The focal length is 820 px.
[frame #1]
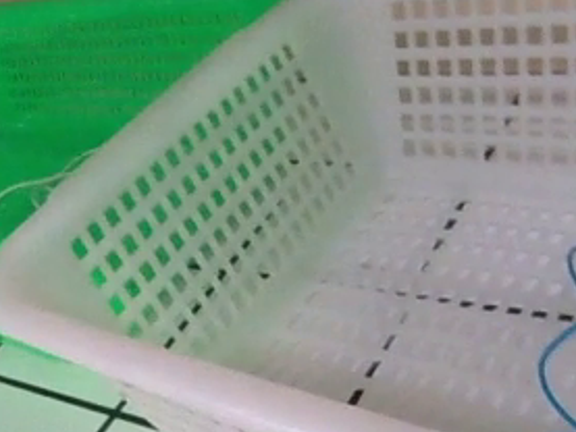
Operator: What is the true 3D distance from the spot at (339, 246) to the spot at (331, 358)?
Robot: 7.4 centimeters
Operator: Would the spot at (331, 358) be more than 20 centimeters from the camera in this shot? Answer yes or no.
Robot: yes
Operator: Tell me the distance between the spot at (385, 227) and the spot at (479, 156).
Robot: Close to 5.7 centimeters.
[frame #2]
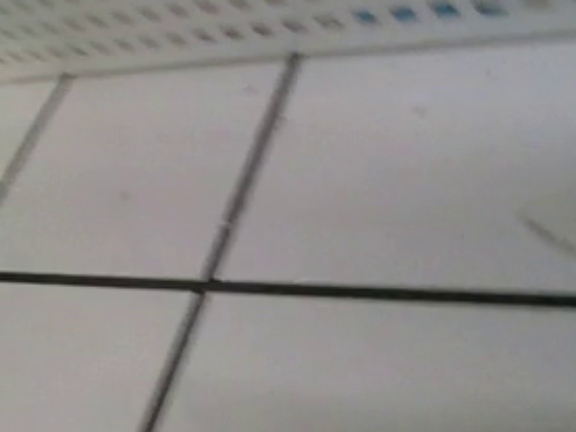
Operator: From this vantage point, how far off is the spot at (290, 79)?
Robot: Approximately 25.1 centimeters.
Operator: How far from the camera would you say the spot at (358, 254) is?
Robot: I'd estimate 19.8 centimeters.
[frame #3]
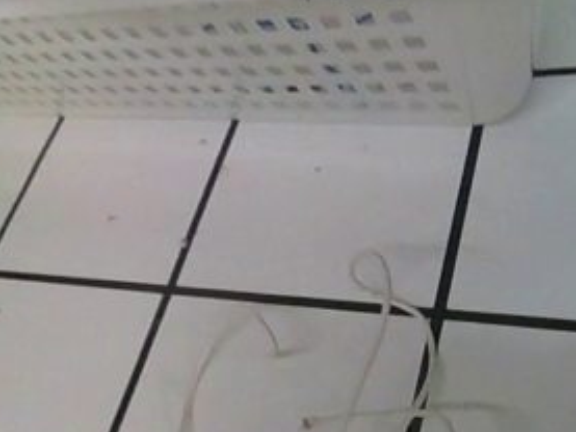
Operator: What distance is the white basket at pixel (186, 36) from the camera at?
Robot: 27.2 centimeters or so.
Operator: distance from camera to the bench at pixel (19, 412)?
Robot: The depth is 29.4 centimeters.
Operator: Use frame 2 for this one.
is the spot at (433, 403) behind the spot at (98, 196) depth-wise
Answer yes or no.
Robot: no
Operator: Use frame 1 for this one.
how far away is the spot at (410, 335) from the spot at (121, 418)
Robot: That's roughly 12.9 centimeters.
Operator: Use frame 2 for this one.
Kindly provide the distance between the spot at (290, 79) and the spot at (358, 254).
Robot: ~7.4 centimeters
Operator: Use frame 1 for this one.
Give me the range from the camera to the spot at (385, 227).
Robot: Estimated at 41.0 centimeters.
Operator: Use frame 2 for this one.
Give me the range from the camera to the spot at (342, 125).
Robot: The camera is 22.9 centimeters from the spot at (342, 125).
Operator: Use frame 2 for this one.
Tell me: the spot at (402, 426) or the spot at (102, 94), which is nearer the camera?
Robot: The spot at (402, 426) sits closer.
